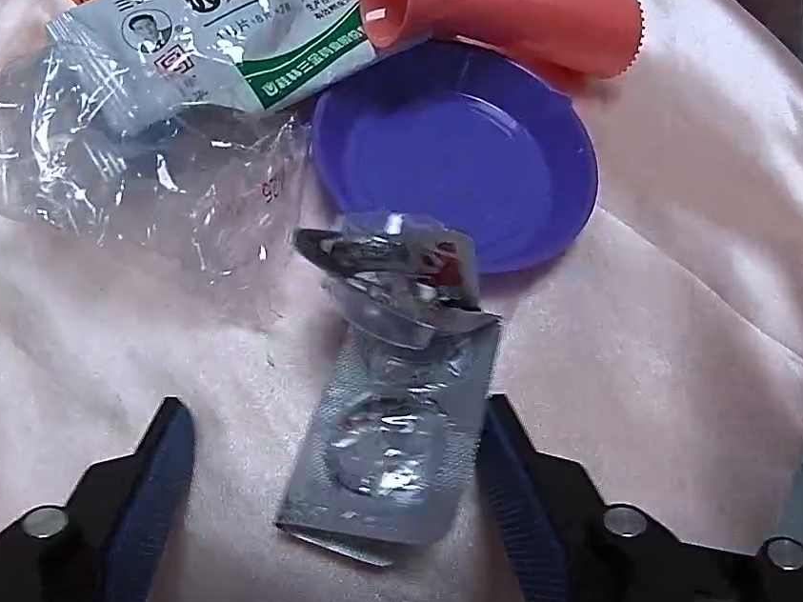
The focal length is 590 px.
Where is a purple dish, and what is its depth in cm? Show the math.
Position in the image: (455, 134)
Endpoints: (326, 92), (593, 208)
Size in the image = sqrt((593 - 326)^2 + (208 - 92)^2) = 291 px
Real size ≈ 7.8 cm
Depth = focal length * real size / size in the image = 590 * 7.8 / 291 = 15.8 cm
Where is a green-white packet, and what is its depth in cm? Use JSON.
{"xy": [249, 27], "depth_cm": 14.3}
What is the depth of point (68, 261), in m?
0.140
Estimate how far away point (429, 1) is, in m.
0.141
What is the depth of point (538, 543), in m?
0.081
